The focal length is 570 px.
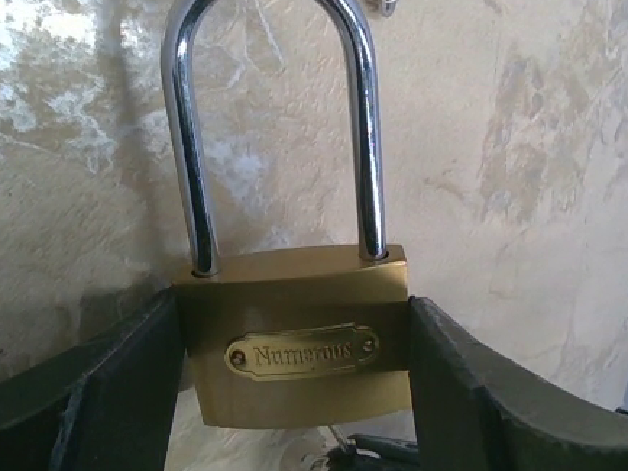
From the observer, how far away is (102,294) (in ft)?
0.452

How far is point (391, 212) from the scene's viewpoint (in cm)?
21.5

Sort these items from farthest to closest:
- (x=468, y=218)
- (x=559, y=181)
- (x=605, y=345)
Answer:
(x=605, y=345), (x=559, y=181), (x=468, y=218)

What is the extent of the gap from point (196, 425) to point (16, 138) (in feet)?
0.317

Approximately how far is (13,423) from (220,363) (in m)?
0.073

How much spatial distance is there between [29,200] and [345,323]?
0.076 m

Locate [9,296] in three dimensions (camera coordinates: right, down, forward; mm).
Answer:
(-65, 13, 122)

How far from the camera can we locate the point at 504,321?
12.38 inches

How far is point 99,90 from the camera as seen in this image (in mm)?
125

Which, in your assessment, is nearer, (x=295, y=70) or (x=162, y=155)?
(x=162, y=155)

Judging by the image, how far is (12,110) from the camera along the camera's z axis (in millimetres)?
114

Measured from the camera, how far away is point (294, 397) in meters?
0.144

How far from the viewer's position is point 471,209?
10.15 inches

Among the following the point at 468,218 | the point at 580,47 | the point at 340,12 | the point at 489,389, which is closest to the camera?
the point at 489,389

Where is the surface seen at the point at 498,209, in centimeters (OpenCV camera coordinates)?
(9.2, -1.3, 27.9)

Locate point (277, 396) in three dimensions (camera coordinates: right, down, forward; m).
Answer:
(-0.009, 0.040, 0.144)

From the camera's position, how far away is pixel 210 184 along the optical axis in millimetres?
153

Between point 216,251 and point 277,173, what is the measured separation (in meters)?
0.040

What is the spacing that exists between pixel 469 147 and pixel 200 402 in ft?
0.526

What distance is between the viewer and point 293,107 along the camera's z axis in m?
0.167

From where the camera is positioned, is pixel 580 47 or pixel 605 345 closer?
pixel 580 47

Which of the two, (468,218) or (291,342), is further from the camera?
(468,218)

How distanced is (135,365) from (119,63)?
0.220 feet
